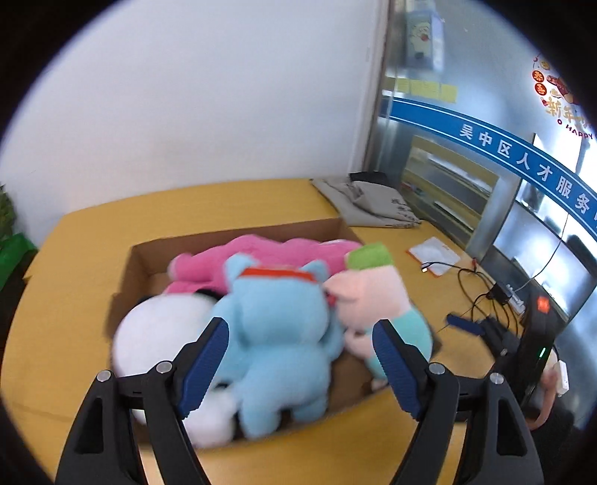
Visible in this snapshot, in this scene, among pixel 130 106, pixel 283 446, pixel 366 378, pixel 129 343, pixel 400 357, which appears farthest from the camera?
pixel 130 106

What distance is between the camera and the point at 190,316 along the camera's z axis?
0.216 metres

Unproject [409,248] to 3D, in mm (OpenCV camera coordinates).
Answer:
(315, -23, 601)

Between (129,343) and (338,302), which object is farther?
(338,302)

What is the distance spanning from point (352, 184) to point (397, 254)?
37.4cm

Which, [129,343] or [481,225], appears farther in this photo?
[481,225]

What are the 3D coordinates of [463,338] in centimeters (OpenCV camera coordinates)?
(35.1, 17.5, 37.1)

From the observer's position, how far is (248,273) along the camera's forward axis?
0.246 metres

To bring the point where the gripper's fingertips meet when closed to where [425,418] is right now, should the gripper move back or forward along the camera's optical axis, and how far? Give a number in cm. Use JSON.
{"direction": "back", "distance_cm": 8.2}

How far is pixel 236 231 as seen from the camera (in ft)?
1.388

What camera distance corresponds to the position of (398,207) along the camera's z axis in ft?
2.430

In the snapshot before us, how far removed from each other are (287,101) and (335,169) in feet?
1.283

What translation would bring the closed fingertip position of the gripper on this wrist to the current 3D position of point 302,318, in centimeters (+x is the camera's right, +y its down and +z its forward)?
(0.4, 2.9, 10.1)

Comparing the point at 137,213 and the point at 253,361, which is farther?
the point at 137,213

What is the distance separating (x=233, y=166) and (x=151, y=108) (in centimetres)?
40.7

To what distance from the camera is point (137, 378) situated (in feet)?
0.212

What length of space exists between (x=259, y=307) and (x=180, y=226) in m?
0.473

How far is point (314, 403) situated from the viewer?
23.9 centimetres

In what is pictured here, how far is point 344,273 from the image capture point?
27.7 cm

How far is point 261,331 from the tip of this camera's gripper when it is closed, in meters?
0.102

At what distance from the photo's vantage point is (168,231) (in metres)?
0.545

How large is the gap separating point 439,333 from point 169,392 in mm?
475

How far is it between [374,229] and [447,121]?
521mm

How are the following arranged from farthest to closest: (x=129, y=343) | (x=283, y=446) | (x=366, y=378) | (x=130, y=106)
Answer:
(x=130, y=106)
(x=366, y=378)
(x=283, y=446)
(x=129, y=343)

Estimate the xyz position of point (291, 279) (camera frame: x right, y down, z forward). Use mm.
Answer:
(-7, 25, 245)

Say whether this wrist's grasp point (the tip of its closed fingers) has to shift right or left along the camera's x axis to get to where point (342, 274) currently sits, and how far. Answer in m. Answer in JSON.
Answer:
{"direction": "right", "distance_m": 0.054}

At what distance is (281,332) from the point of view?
0.221 m
